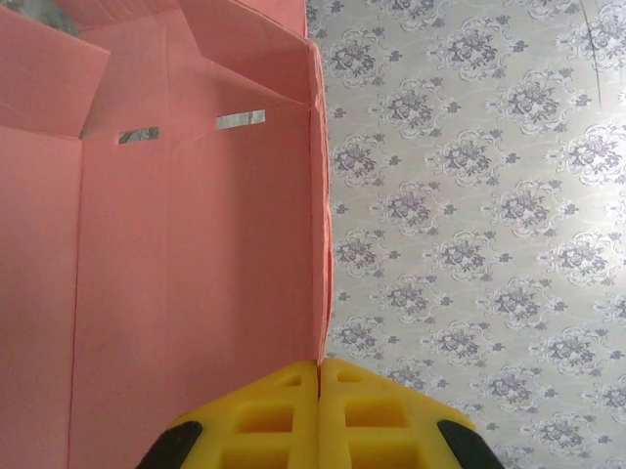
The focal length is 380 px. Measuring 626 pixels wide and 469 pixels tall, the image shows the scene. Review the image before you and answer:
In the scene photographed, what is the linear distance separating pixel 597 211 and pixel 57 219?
495 millimetres

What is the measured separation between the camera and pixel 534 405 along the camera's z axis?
481 mm

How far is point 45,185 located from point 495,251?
44.6cm

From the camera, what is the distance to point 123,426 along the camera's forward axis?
14.3cm

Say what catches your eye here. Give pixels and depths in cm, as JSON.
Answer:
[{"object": "paper box", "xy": [196, 244], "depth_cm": 14.2}]

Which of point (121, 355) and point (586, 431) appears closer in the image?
point (121, 355)

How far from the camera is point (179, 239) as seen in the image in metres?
0.144

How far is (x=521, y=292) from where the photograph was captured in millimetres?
456

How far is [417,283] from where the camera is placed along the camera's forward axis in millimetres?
482

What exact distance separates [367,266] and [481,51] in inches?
10.86

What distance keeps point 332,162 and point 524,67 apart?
0.231 m

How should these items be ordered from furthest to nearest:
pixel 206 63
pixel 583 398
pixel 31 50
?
pixel 583 398 → pixel 206 63 → pixel 31 50

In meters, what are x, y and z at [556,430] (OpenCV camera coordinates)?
(0.308, 0.249, 0.481)

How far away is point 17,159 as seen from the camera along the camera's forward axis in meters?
0.130

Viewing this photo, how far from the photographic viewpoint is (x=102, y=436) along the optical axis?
145 mm

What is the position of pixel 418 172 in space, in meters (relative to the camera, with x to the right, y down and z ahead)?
(0.123, -0.074, 0.451)

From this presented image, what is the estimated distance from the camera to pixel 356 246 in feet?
1.597

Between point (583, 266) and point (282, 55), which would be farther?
point (583, 266)
